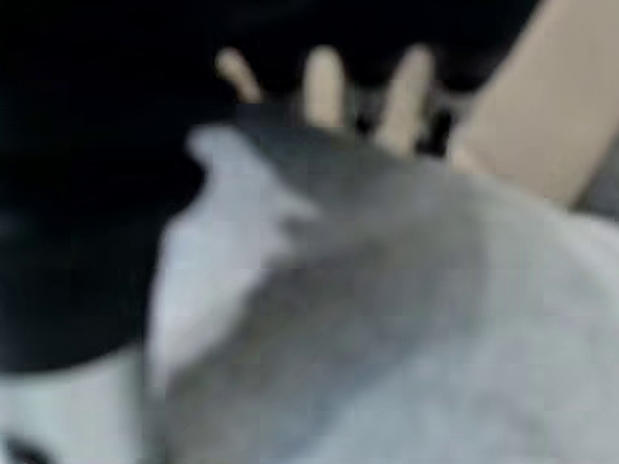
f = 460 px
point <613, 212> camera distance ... 0.37 meters
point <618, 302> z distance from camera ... 0.09 meters
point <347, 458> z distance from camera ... 0.07 meters
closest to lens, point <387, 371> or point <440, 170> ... point <387, 371>
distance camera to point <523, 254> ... 0.09 meters
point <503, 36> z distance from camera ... 0.09 meters
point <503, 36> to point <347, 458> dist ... 0.08 meters
